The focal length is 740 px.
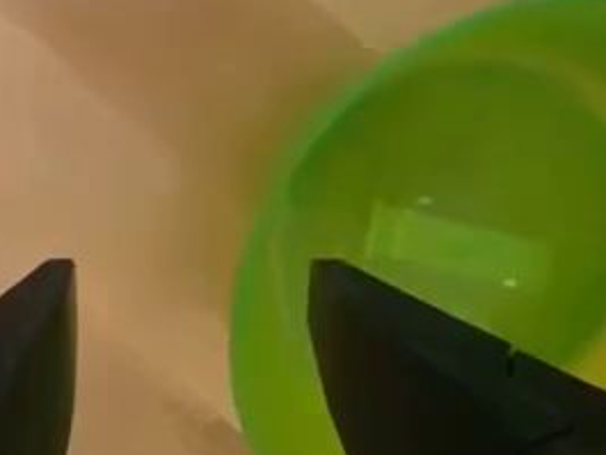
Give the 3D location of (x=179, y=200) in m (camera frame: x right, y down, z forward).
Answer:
(-0.028, -0.006, 0.170)

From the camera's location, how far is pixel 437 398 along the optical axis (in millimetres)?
80

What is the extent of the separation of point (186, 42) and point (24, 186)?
0.160ft

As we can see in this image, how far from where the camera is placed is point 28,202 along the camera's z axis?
0.162 meters

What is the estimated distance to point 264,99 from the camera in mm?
168

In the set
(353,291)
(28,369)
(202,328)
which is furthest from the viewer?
(202,328)

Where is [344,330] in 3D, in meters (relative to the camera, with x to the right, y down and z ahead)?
(0.005, 0.013, 0.099)

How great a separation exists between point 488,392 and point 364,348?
21 mm

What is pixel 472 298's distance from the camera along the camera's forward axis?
19.5 centimetres

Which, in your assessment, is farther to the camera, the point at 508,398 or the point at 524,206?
the point at 524,206

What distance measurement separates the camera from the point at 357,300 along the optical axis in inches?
3.81

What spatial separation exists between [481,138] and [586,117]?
0.081 ft

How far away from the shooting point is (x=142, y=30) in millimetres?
157

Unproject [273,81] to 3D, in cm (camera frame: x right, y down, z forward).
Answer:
(-0.7, -3.3, 16.7)

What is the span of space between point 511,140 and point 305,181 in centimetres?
4.9

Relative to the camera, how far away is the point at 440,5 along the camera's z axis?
171 mm

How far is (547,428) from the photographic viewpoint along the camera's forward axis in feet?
0.232

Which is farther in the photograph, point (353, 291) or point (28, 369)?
point (353, 291)

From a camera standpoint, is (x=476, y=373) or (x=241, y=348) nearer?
(x=476, y=373)

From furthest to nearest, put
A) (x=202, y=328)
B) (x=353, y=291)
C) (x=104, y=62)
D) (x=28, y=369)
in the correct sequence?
(x=202, y=328) → (x=104, y=62) → (x=353, y=291) → (x=28, y=369)

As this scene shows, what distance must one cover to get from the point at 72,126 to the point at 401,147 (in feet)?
0.248

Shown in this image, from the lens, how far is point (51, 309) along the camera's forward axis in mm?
82

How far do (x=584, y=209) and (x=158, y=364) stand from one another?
0.355 feet
